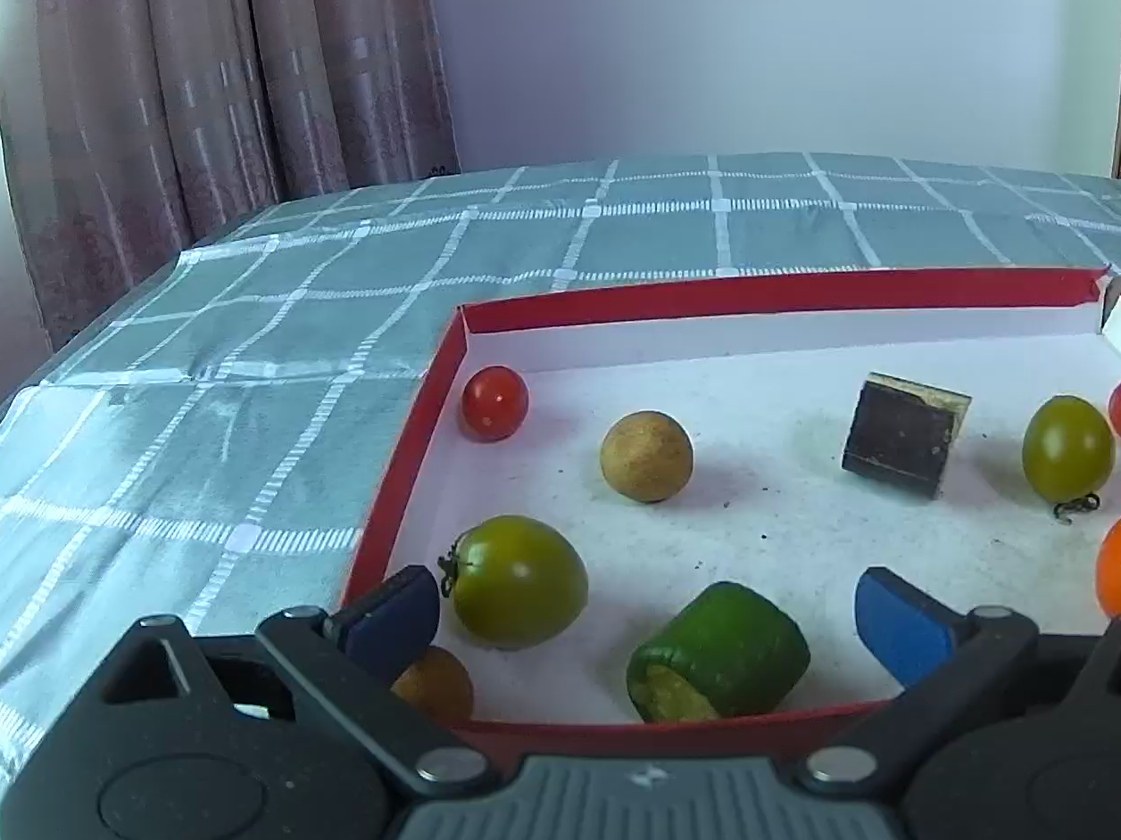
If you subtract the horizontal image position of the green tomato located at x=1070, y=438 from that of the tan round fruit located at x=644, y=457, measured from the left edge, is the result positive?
no
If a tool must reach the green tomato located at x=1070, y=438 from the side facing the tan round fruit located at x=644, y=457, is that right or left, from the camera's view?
left
